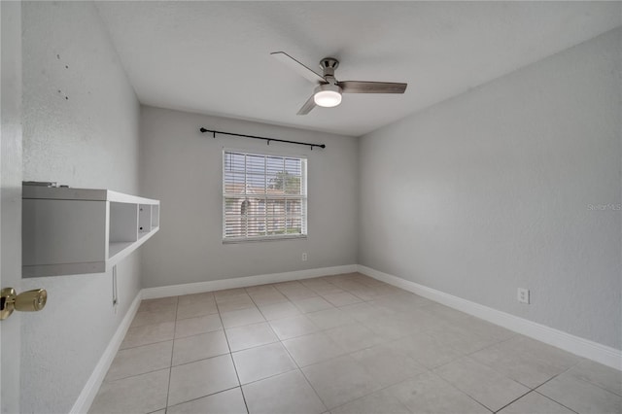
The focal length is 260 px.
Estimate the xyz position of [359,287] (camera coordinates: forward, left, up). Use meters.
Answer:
(3.76, -0.70, -1.16)

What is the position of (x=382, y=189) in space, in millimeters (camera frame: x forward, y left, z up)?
(4117, -1130, 284)

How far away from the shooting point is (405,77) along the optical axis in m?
2.56

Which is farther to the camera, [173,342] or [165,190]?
[165,190]

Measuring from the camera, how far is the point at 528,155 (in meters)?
2.35

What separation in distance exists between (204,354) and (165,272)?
1.68 metres

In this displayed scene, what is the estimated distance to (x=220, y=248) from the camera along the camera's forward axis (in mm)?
3643

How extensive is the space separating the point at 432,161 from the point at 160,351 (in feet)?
11.3

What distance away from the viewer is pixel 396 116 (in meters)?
3.62

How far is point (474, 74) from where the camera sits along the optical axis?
2.50m

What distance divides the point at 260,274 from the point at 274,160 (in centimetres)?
174

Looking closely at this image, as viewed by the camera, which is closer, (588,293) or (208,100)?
(588,293)

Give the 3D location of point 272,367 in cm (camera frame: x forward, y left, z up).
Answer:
(189, 28, -117)

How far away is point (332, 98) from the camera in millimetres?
2217

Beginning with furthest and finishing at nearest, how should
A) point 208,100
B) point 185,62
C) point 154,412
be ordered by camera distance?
point 208,100
point 185,62
point 154,412

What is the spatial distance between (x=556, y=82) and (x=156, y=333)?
13.5ft

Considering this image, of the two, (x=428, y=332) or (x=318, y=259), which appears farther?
(x=318, y=259)

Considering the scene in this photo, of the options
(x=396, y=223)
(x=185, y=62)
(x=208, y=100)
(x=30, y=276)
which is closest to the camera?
(x=30, y=276)

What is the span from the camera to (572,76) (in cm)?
208

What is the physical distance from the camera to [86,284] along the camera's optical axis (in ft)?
4.96

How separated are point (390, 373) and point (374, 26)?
2.46m

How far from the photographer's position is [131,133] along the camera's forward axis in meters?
2.72

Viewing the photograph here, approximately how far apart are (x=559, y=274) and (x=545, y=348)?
2.03 feet
